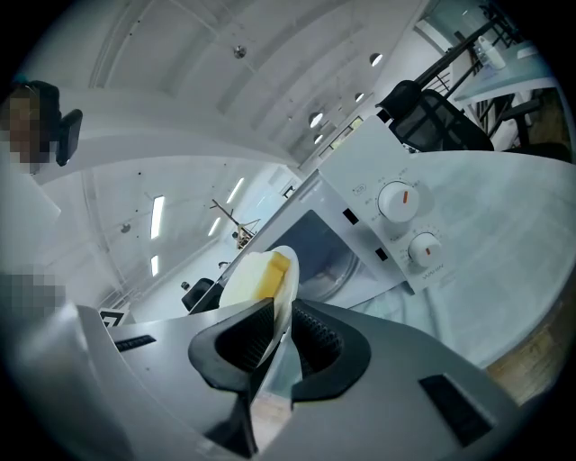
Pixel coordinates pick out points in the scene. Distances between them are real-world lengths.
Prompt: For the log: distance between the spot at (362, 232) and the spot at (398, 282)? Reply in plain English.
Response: roughly 129 millimetres

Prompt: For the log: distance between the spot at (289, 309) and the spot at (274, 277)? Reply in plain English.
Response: roughly 31 millimetres

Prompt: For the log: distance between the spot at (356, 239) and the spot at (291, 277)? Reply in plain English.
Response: roughly 121 millimetres

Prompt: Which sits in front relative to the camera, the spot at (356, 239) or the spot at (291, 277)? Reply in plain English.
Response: Should be the spot at (291, 277).

